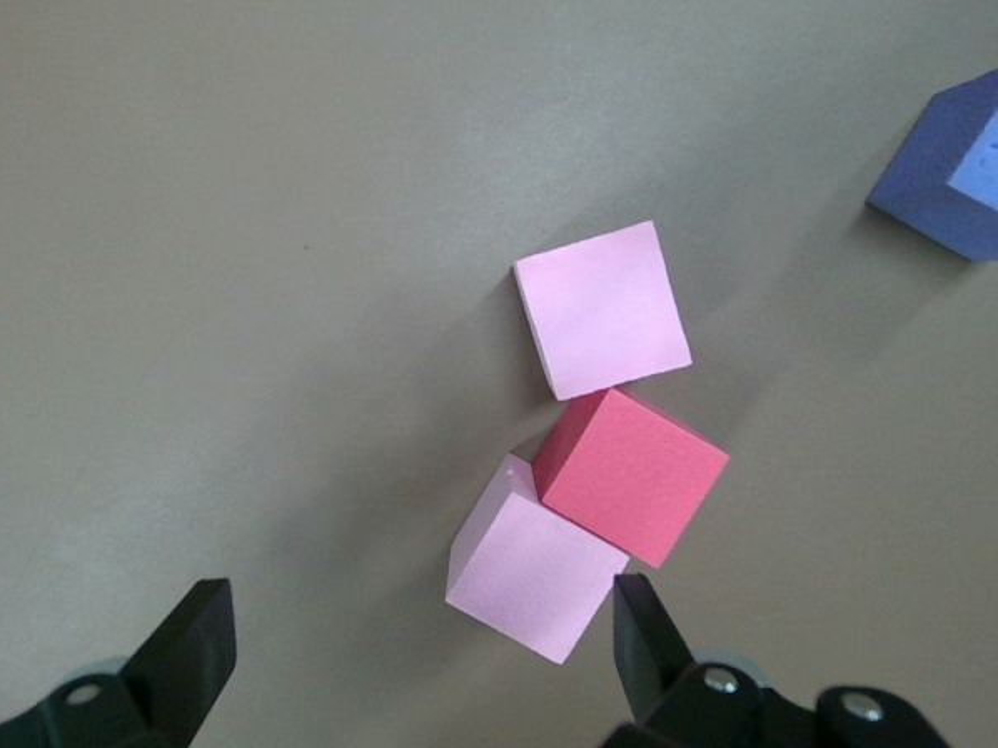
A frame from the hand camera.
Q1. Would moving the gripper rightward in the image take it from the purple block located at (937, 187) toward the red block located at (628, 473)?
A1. no

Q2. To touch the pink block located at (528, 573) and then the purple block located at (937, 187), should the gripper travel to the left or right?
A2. right

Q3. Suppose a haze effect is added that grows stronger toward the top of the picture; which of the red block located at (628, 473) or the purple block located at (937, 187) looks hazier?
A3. the purple block

